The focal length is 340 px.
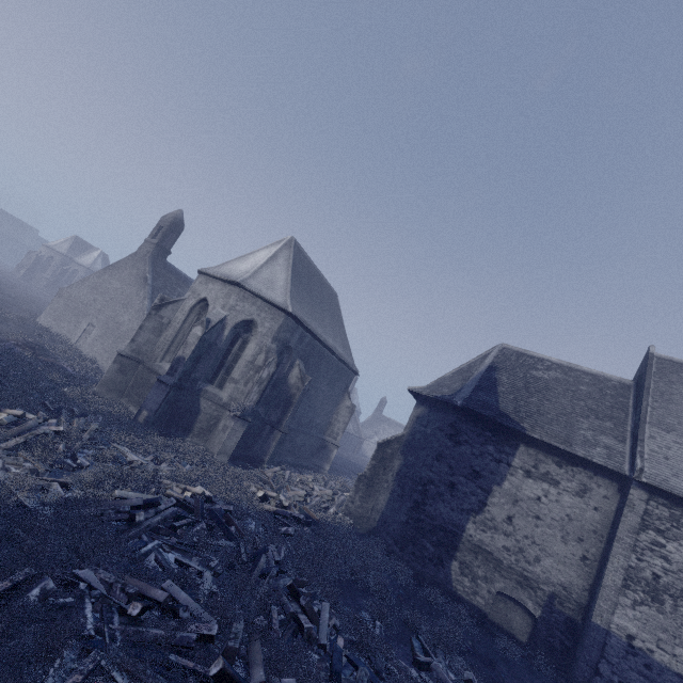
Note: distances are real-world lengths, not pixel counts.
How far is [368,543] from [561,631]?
6819 millimetres

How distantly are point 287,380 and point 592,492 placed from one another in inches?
549

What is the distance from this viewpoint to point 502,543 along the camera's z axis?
1272 cm

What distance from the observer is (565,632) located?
11.3 meters

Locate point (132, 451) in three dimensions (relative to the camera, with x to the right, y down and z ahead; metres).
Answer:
(-6.89, 3.65, 11.27)

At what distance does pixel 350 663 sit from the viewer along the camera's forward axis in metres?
6.79

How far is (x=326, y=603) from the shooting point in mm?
7762

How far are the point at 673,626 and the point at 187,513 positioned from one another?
14250mm

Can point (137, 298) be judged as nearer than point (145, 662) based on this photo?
No

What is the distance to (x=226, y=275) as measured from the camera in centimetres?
1661

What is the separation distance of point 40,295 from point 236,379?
2180 inches

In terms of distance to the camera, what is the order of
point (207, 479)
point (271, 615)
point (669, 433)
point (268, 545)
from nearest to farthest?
point (271, 615) < point (268, 545) < point (207, 479) < point (669, 433)

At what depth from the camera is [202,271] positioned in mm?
17172

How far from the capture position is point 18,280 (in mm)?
59375

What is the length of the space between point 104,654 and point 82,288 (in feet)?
99.8

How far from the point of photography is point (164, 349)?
643 inches

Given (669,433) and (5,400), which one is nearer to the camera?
(5,400)

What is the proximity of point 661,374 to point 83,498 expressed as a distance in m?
20.7

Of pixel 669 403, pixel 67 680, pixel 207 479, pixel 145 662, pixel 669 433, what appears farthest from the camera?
pixel 669 403

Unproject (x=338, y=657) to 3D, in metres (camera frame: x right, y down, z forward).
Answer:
(-0.05, 6.12, 6.61)

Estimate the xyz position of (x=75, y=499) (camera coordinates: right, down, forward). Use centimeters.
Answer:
(-550, 327, 705)

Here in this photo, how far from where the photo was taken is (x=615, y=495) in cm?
1204

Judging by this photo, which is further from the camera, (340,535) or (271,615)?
(340,535)
